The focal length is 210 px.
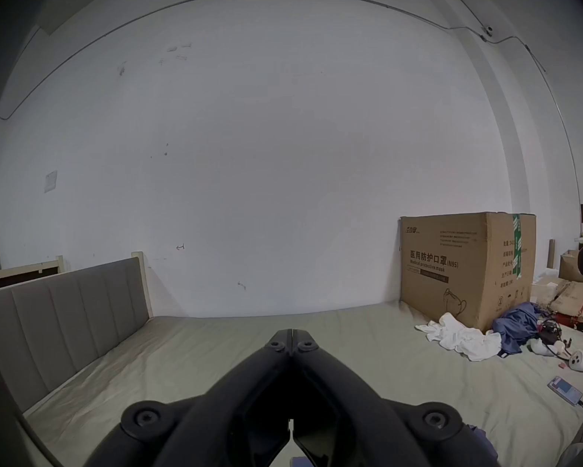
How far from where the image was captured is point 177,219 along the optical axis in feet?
3.444

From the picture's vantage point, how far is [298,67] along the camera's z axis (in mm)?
1076

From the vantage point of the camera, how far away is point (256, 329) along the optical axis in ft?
2.951

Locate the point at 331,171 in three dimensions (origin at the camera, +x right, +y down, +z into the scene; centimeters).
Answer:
(21.4, -33.7, 110.3)

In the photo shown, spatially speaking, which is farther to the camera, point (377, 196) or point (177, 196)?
point (377, 196)

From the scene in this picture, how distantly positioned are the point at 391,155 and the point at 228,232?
1.043 metres

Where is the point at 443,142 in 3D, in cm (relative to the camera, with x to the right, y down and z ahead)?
(106.5, -65.0, 114.7)

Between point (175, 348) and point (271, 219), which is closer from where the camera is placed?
point (175, 348)

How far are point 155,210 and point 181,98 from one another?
0.721 m

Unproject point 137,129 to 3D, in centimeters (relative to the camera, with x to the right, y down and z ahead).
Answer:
(-98.9, -67.7, 101.3)

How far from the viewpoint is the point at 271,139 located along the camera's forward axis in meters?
1.078

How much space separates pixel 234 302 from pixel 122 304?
59.4 cm

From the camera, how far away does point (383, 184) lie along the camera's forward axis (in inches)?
44.33

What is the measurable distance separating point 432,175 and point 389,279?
73.4 centimetres

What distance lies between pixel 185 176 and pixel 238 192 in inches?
12.95

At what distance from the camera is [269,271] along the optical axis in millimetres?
1089

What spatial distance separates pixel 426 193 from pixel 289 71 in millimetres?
1157

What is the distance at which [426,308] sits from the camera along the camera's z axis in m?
0.870

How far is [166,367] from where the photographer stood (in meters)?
0.551

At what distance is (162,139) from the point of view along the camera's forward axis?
3.381ft
